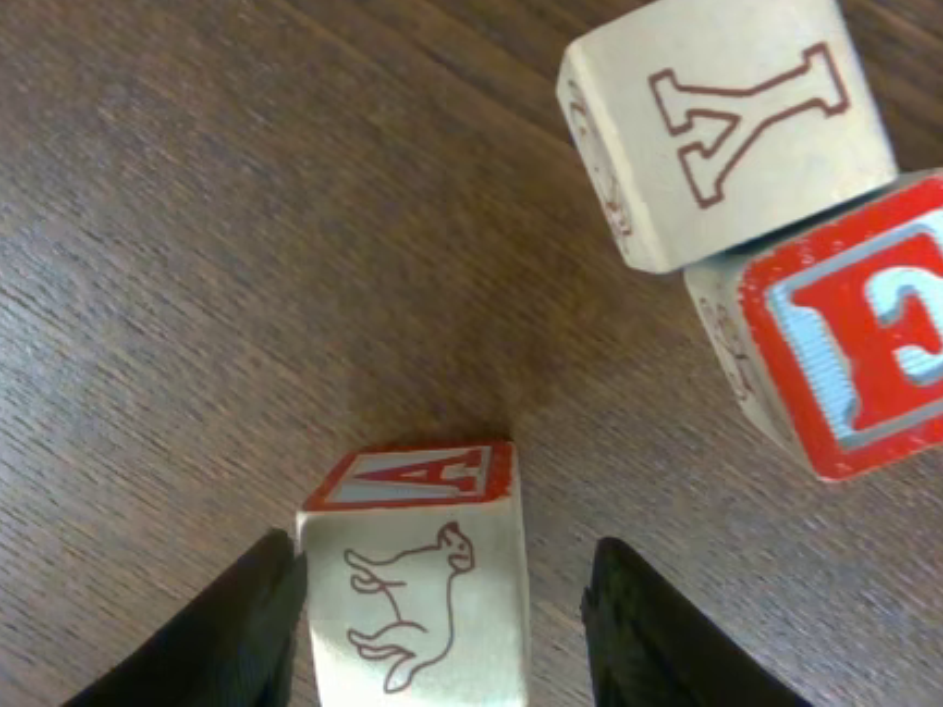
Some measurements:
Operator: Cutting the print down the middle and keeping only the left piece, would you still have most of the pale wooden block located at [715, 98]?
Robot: no
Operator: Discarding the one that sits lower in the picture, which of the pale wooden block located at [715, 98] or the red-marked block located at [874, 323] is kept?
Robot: the pale wooden block
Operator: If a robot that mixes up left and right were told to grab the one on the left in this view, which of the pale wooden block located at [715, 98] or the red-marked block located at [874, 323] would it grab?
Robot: the red-marked block
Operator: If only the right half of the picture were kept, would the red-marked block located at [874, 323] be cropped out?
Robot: no
